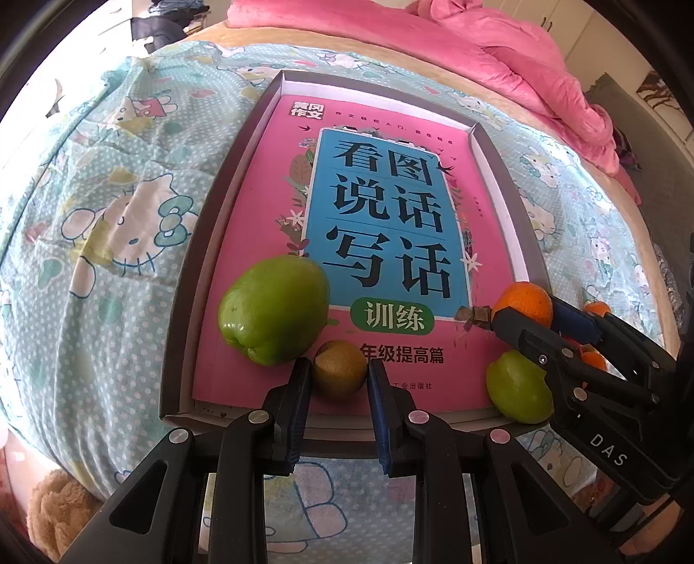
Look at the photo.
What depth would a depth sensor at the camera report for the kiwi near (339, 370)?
About 4.3 inches
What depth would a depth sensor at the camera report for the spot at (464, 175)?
About 8.6 inches
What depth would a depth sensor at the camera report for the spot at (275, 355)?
About 4.1 inches
